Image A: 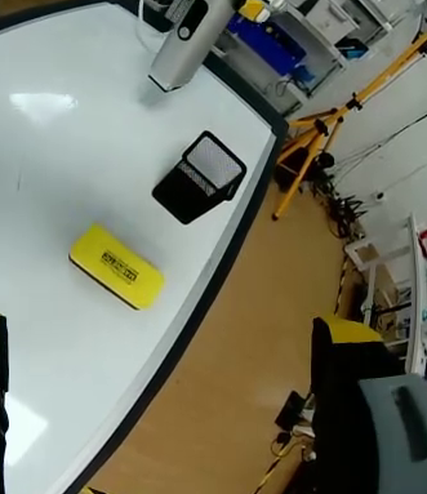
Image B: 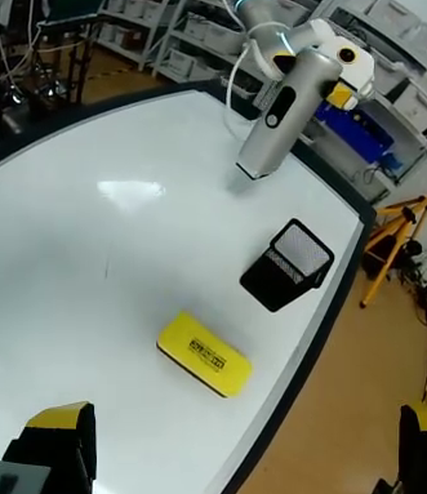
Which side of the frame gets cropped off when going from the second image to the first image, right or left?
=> Left.
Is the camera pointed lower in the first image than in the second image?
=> Yes.
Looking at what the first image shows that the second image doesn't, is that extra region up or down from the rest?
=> Down.
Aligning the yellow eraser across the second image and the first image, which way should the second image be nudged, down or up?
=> Up.
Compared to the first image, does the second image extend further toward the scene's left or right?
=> Left.
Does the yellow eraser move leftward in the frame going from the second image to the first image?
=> Yes.
